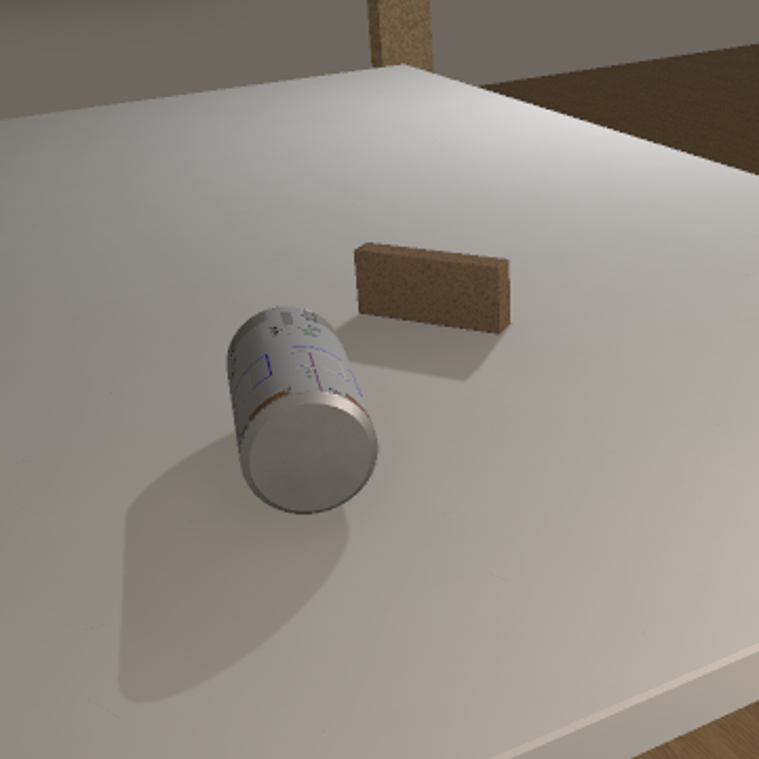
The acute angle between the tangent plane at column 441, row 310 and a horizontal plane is 90 deg.
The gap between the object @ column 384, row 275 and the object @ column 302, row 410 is 0.125 metres.
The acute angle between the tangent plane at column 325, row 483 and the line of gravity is 0 deg.
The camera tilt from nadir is 65 deg.
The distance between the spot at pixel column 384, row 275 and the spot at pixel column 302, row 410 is 0.257 metres.
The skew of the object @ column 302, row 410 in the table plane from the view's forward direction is 8 deg.
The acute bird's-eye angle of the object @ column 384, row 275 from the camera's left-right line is 29 deg.
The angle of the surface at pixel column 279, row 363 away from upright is 77 deg.
